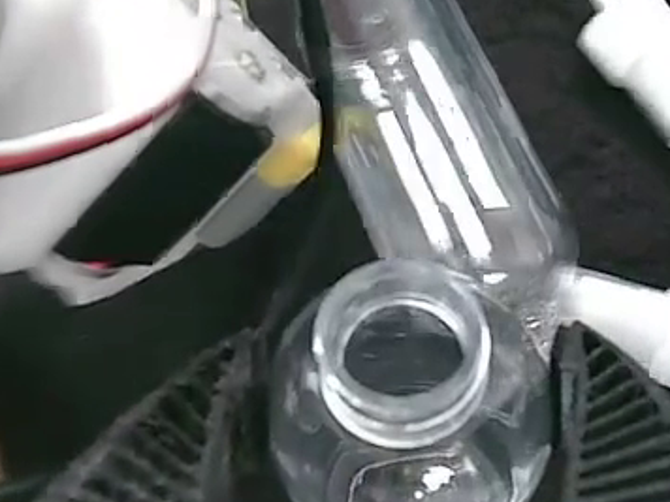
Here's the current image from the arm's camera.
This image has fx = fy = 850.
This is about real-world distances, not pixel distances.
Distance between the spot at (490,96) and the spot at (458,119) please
13 mm
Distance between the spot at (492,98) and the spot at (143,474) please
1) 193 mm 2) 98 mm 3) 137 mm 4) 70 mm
3) 137 mm
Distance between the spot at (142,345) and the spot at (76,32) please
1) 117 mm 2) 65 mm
1) 117 mm
